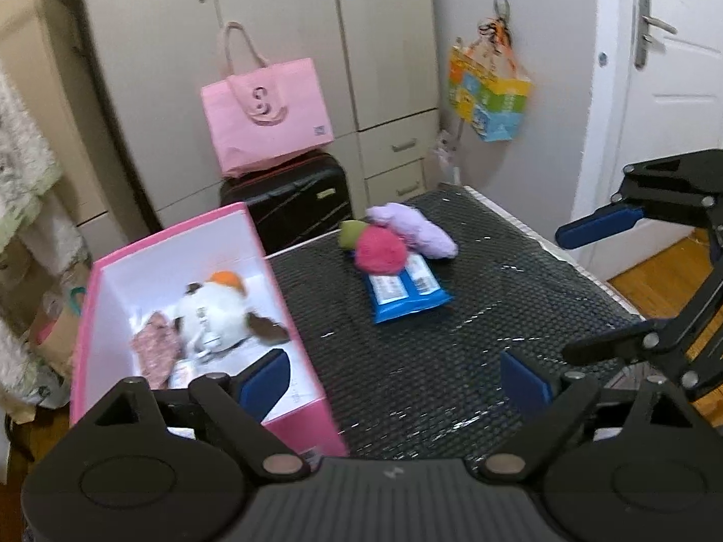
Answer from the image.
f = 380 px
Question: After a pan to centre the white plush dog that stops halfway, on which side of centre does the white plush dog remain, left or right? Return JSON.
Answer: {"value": "left"}

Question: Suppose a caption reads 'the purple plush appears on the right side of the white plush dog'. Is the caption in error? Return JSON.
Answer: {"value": "no"}

